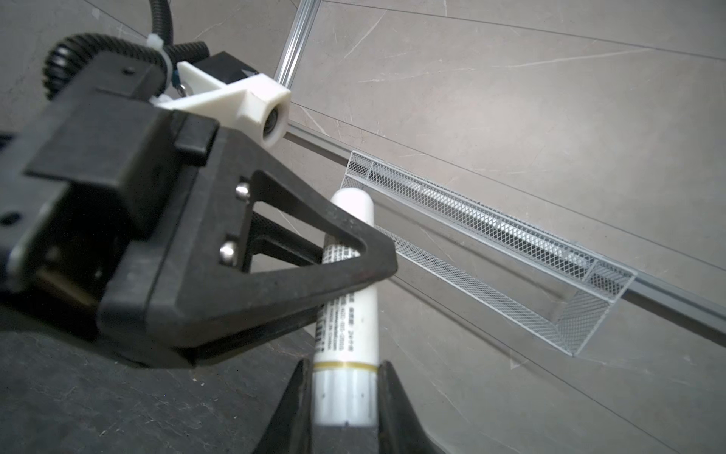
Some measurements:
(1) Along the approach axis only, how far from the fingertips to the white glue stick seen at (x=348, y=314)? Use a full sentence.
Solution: In the gripper's forward direction, the gap from the tips to the white glue stick seen at (x=348, y=314) measures 7 mm.
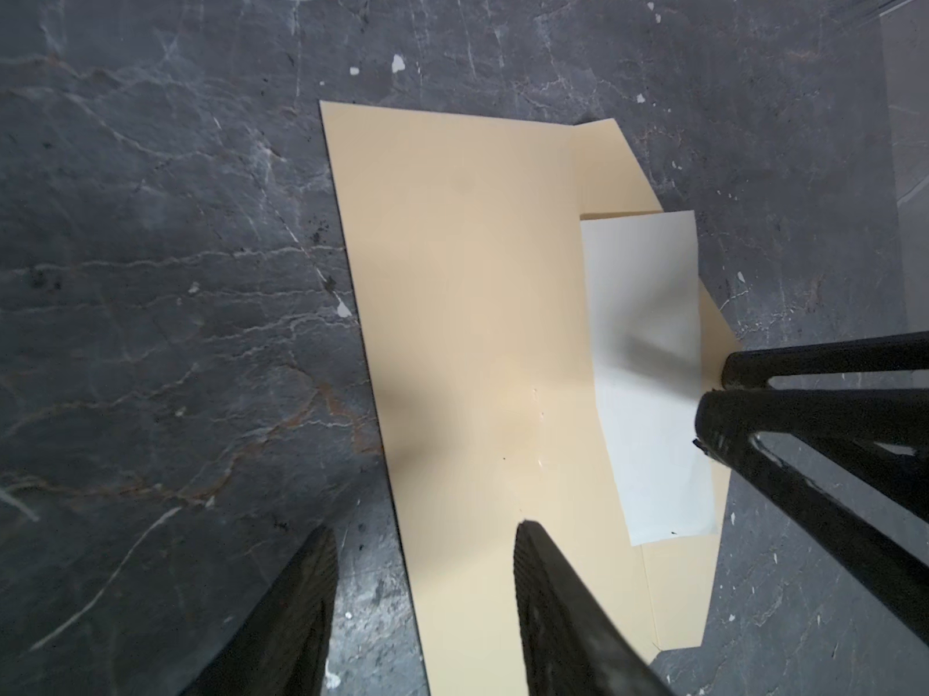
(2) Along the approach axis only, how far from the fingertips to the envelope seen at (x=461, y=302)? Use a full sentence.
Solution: In the gripper's forward direction, the gap from the tips to the envelope seen at (x=461, y=302) measures 60 mm.
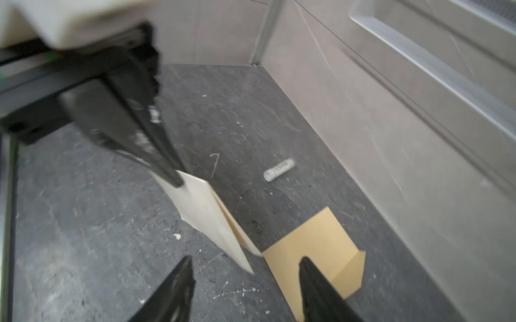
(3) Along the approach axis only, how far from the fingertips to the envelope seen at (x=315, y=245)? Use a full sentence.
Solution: In the gripper's forward direction, the gap from the tips to the envelope seen at (x=315, y=245) measures 208 mm.
